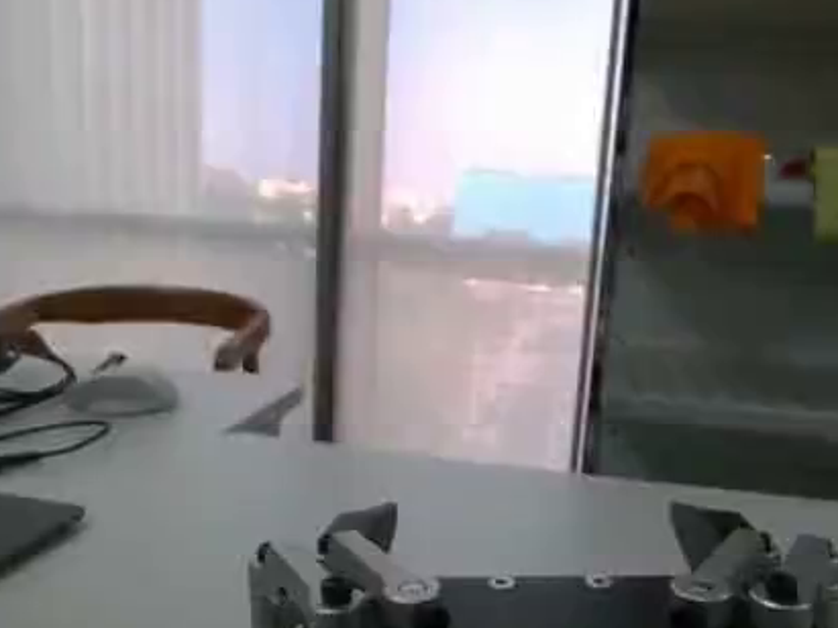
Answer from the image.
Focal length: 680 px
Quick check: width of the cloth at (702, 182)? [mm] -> ~182 mm
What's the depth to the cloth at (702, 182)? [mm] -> ~1027 mm
